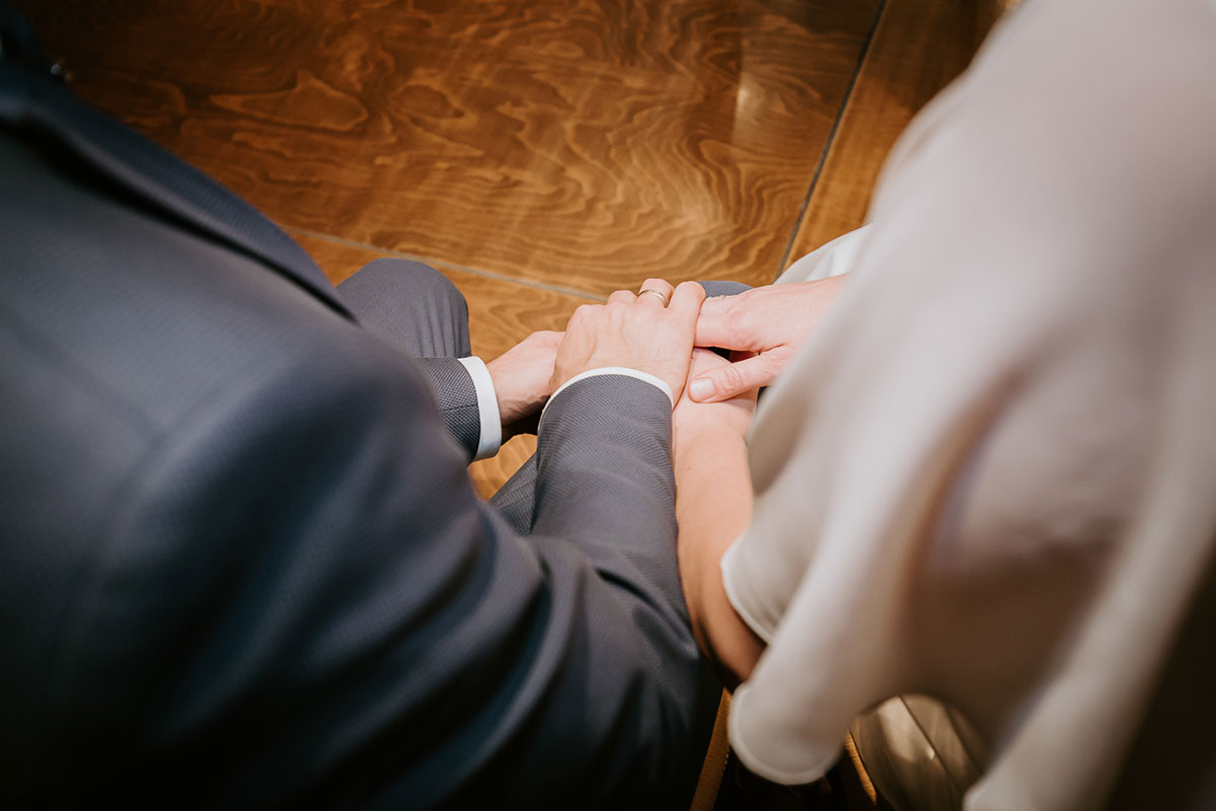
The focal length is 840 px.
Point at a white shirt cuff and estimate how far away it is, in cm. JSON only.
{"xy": [615, 371], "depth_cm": 58.0}
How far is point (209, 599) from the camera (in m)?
0.275
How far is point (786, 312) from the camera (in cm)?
63.1
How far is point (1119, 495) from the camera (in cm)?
29.9
